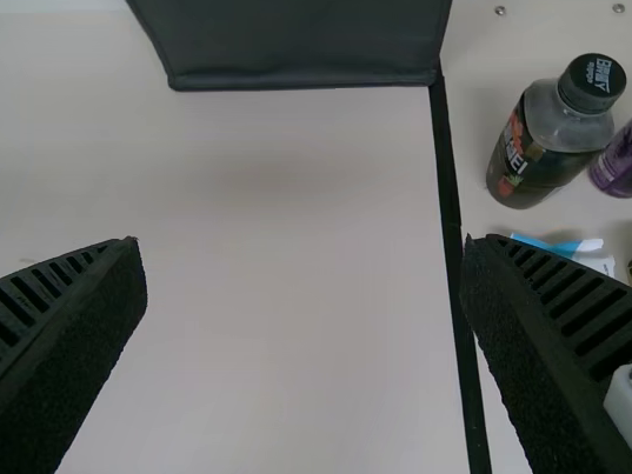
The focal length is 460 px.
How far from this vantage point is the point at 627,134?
0.400 m

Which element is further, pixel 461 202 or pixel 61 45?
pixel 61 45

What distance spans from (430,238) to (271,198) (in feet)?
0.536

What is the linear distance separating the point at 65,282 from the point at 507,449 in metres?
0.392

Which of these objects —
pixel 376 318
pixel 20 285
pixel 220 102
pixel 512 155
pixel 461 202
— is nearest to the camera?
pixel 20 285

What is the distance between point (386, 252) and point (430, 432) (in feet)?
0.532

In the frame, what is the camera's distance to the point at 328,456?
389 mm

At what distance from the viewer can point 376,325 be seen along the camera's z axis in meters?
0.423

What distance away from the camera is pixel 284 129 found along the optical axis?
498mm

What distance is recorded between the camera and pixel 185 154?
19.48 inches

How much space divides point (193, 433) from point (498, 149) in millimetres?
366

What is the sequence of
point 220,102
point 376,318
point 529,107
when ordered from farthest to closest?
point 220,102 → point 376,318 → point 529,107

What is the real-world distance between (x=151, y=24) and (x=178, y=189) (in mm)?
161

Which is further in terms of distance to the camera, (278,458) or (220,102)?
(220,102)

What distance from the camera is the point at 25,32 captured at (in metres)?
0.568

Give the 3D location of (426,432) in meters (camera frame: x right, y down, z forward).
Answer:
(0.093, 0.164, 0.390)

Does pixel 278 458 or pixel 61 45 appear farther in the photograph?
pixel 61 45

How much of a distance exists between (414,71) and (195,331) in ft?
1.151

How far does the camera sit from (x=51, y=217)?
0.479 meters

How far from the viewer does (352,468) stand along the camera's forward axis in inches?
15.14

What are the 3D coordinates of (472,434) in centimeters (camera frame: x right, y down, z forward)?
(13.2, 16.6, 38.7)

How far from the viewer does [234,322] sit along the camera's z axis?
431mm

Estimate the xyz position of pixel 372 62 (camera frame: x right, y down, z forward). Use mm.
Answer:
(60, -185, 482)
